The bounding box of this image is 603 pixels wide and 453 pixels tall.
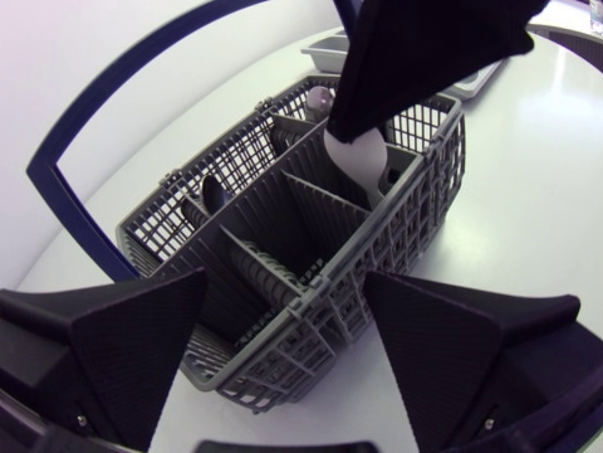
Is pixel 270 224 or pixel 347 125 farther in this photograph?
pixel 270 224

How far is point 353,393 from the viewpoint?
0.178 metres

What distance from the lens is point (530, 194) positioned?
8.70 inches

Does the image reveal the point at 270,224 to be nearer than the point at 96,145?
Yes

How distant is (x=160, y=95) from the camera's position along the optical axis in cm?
56.7

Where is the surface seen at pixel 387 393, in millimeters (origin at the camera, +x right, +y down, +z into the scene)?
(62, 118, 170)

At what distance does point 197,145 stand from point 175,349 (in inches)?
18.12

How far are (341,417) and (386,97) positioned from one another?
197 millimetres

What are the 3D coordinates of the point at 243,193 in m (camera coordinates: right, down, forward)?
(-0.037, -0.021, 0.176)

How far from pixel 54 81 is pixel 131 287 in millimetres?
625

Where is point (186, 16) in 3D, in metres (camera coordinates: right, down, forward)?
(-0.052, -0.096, 0.098)

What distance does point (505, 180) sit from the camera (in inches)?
9.52

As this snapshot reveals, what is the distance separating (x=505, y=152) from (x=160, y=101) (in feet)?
2.263

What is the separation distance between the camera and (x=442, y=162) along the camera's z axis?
15.2cm

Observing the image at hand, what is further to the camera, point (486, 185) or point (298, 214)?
point (486, 185)

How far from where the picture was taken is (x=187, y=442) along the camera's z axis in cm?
17.5

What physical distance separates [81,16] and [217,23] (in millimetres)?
368

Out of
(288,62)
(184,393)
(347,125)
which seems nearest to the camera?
(347,125)

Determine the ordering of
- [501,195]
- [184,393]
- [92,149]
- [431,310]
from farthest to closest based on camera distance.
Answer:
[92,149]
[501,195]
[184,393]
[431,310]

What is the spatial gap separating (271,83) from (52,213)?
0.579 m

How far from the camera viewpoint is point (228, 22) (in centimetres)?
60.9

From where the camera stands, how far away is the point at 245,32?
0.662 metres

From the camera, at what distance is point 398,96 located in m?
0.079
